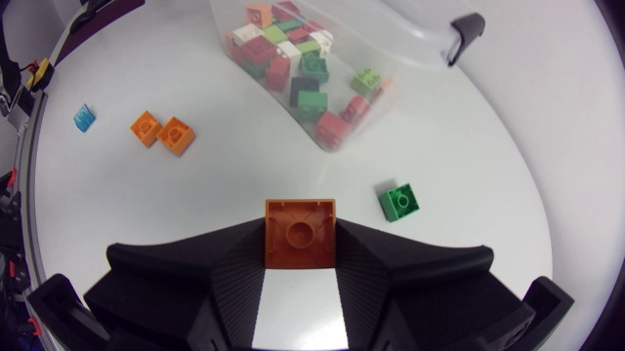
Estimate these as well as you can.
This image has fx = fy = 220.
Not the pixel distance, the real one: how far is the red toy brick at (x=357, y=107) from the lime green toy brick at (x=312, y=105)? 59 mm.
